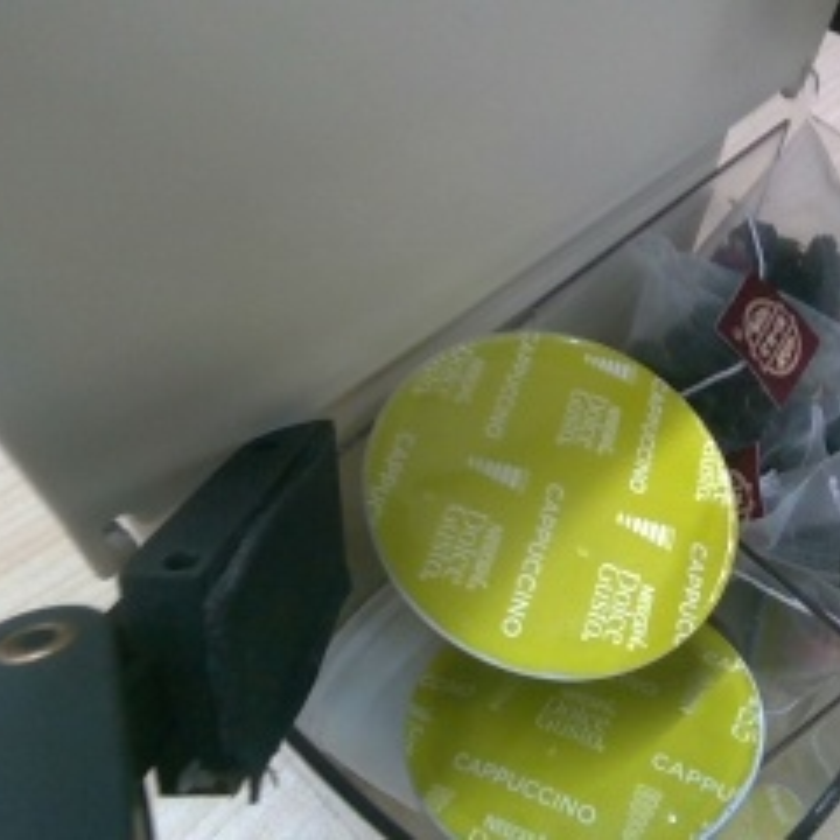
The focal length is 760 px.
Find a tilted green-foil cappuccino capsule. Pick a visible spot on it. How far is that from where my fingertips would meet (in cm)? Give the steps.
Where the fingertips would meet: at (586, 470), depth ≈ 11.4 cm
Tilted green-foil cappuccino capsule: at (551, 502), depth ≈ 8.7 cm
Forward = object depth - fingertip depth = 8.7 - 11.4 = -2.7 cm
Right of the fingertips ≈ -0.6 cm
Down from the fingertips ≈ 0.2 cm
Distance = √(forward² + right² + down²) = √((-2.7)² + (-0.6)² + 0.2²) = 2.8 cm
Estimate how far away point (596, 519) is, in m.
0.09
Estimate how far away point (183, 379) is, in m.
0.09
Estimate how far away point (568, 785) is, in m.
0.10
